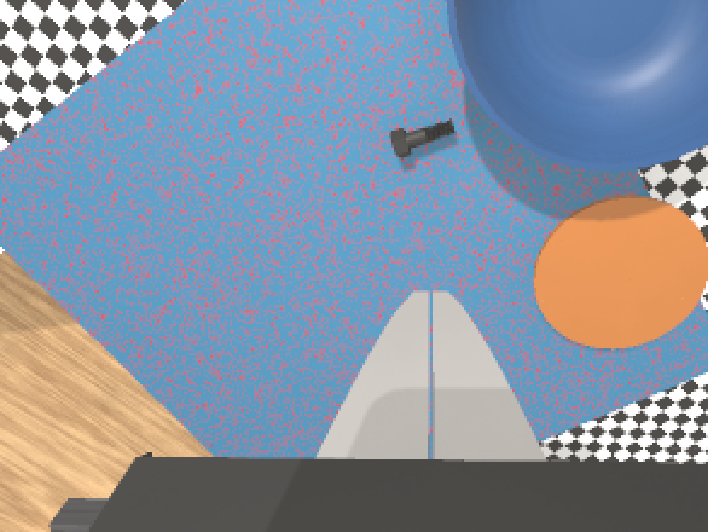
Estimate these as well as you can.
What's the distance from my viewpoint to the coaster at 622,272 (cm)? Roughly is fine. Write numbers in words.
twenty-nine centimetres

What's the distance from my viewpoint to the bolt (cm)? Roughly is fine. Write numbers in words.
twenty-six centimetres

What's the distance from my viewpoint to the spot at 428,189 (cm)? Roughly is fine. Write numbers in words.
twenty-eight centimetres

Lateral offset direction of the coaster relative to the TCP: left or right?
right

